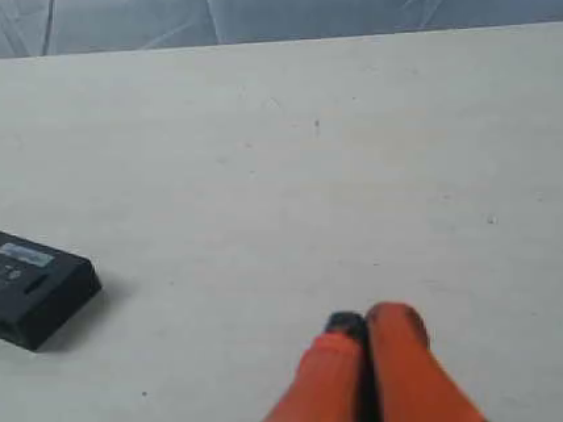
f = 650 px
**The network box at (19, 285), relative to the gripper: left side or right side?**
left

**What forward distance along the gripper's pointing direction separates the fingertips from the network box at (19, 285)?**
22.3 cm

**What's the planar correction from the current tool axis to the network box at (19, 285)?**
left: 18.9 cm, down: 10.5 cm

